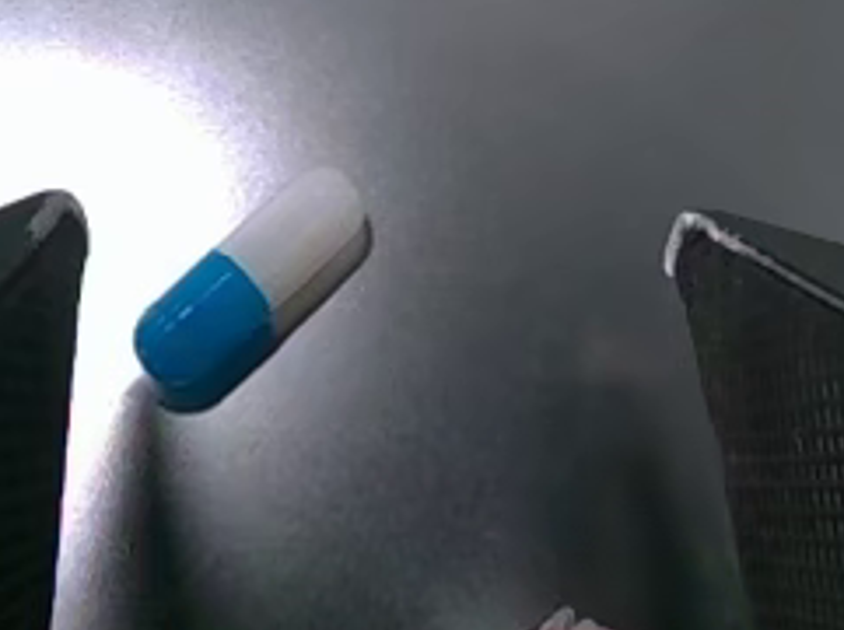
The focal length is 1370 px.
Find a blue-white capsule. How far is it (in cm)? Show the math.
Pixel: (201, 337)
Endpoints: (154, 381), (358, 194)
Size in the image = √((358 - 154)² + (381 - 194)²) = 277 px
True size ≈ 2.4 cm
Depth = focal length · true size / size in the image = 1370 · 2.4 / 277 = 11.9 cm
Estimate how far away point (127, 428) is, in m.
0.12
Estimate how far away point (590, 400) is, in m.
0.11
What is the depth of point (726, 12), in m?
0.13
